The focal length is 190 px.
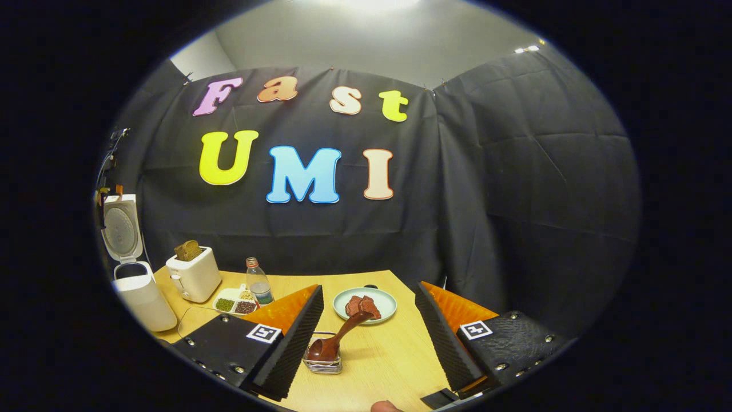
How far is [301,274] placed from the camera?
83.5cm

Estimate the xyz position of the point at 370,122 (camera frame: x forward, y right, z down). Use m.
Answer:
(0.931, 0.016, -0.550)

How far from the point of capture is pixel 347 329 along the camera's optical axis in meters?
0.252

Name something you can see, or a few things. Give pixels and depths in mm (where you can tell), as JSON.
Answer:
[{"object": "wooden spoon", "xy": [337, 337], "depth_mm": 250}, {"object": "rice cooker", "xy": [140, 292]}, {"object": "wooden table", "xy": [394, 366]}, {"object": "water bottle", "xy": [259, 286]}, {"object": "small wire chopstick holder", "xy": [323, 364]}, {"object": "toaster", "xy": [194, 274]}]

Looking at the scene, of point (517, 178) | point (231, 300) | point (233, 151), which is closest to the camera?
point (231, 300)

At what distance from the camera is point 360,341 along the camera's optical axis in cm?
34.5

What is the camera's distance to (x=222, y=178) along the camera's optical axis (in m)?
0.689

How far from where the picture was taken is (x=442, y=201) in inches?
35.06

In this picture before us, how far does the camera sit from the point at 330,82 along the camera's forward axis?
0.847 m

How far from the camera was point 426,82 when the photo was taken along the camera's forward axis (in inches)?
44.81

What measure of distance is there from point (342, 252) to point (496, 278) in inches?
30.18

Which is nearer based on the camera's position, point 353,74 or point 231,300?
point 231,300

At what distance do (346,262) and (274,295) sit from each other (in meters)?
0.431

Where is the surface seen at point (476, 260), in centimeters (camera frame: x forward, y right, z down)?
(73.0, 51.5, 27.1)

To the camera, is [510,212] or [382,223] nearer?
[510,212]

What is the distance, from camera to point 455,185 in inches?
34.36

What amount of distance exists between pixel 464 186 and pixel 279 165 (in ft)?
3.038

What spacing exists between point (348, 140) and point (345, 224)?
1.600 feet
